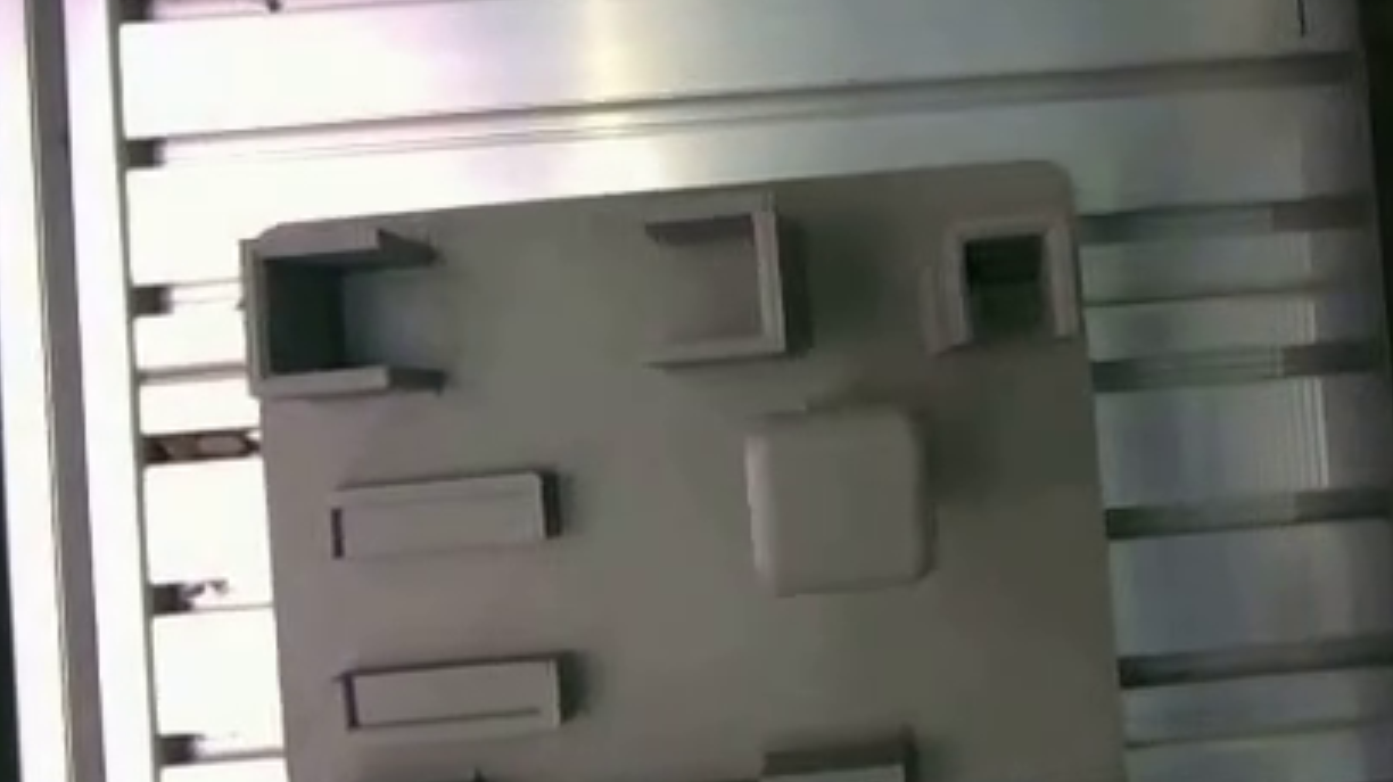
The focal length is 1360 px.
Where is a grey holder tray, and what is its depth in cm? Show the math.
Location: (913, 360)
Edge pixels: (267, 642), (1107, 563)
Size in the image = √((1107 − 267)² + (642 − 563)²) = 844 px
Actual size ≈ 22.0 cm
Depth = focal length × actual size ÷ size in the image = 1360 × 22.0 ÷ 844 = 35.5 cm
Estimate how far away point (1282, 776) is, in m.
0.36
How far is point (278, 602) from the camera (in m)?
0.35
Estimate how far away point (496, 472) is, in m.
0.35
